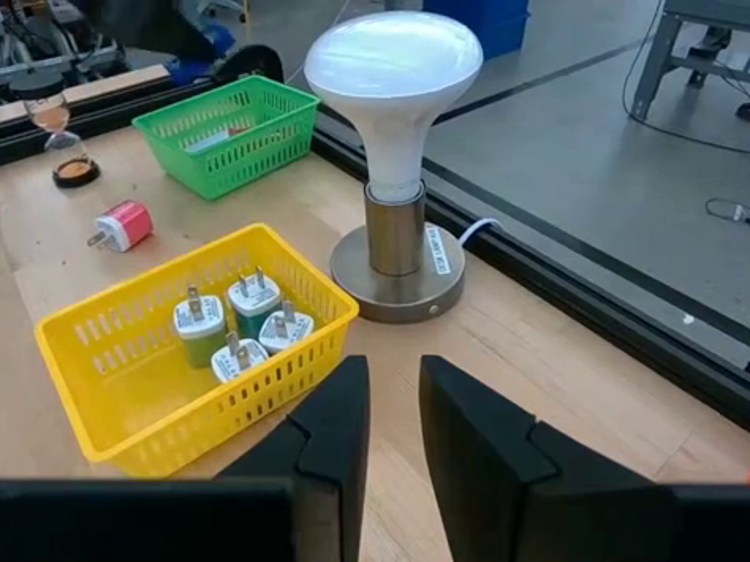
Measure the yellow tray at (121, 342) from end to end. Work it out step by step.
Real size: about 15.1 cm
Opposite edges: (67, 413), (341, 290)
Size in pixels = sqrt((341 - 67)^2 + (413 - 290)^2) = 300 px
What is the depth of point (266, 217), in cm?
45.6
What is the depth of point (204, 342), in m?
0.31
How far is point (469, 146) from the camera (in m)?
2.29
